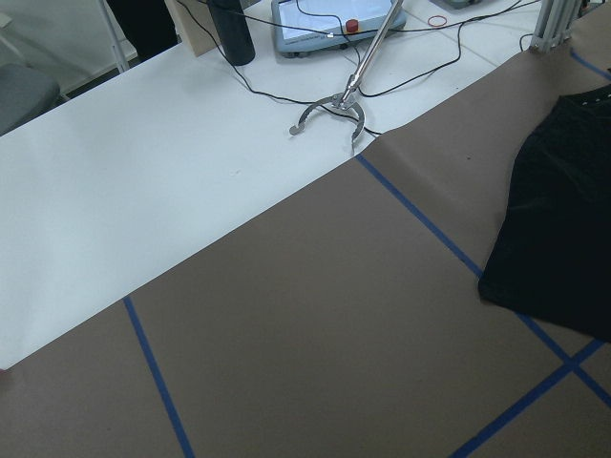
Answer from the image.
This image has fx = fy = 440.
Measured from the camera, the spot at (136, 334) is 0.547 m away.
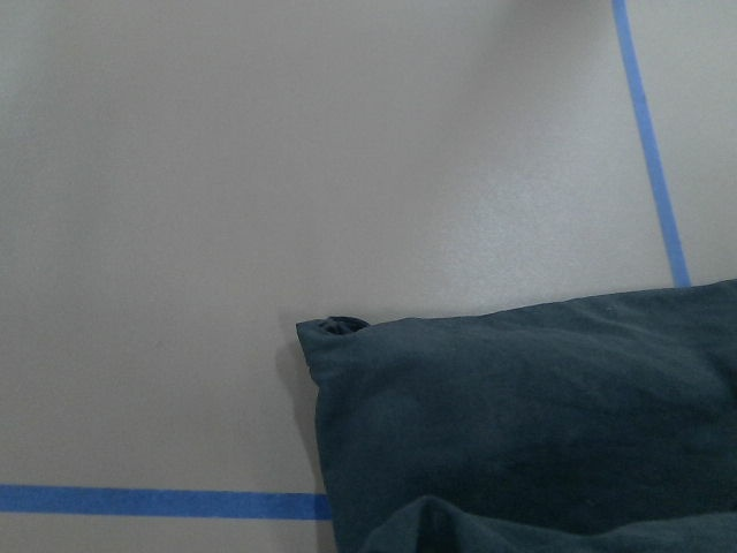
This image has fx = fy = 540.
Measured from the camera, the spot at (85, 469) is 0.217 m away.
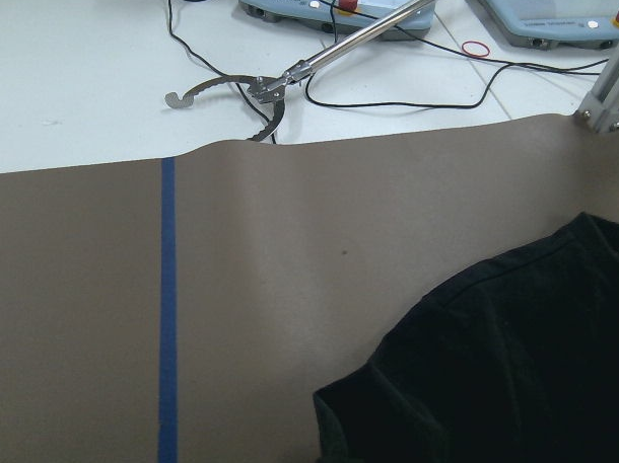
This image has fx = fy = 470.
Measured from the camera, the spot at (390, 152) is 0.399 m away.
